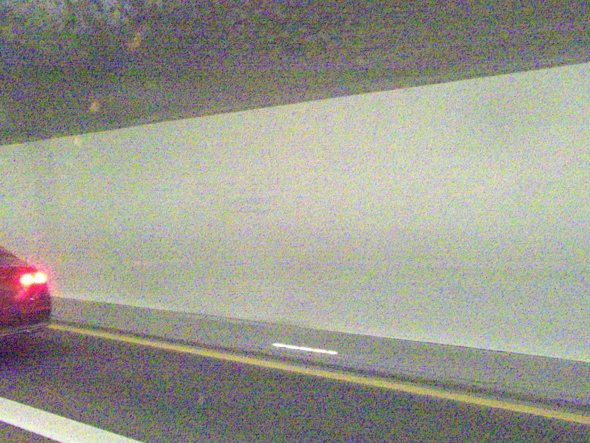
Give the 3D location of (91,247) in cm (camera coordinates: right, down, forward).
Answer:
(-385, 48, 961)

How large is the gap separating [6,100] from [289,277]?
698cm

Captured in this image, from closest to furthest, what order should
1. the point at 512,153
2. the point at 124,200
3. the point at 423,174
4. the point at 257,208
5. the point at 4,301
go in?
the point at 4,301 → the point at 512,153 → the point at 423,174 → the point at 257,208 → the point at 124,200

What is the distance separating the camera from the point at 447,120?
6177 millimetres

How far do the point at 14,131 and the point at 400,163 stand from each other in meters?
8.12

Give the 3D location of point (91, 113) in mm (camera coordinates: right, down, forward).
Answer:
(-3636, -1847, 9039)

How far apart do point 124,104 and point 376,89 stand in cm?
445

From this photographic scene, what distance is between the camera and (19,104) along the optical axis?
9.82 metres

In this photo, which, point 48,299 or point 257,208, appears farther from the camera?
point 257,208

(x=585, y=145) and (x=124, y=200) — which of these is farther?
(x=124, y=200)

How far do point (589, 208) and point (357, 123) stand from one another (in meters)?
2.81

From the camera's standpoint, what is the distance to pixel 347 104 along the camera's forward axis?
22.0ft

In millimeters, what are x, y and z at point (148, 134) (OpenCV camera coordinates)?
(-2493, -1409, 8604)

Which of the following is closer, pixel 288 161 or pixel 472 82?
pixel 472 82

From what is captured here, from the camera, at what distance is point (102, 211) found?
9.49 meters

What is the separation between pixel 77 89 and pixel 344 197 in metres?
5.30

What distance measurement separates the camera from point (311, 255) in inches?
284

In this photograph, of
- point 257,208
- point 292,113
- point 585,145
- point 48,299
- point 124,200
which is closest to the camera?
point 48,299

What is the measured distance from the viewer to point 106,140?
9094 millimetres

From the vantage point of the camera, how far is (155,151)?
8.64 meters

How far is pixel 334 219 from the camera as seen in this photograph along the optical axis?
709cm

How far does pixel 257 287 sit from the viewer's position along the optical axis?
298 inches

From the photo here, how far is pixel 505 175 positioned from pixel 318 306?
9.29ft
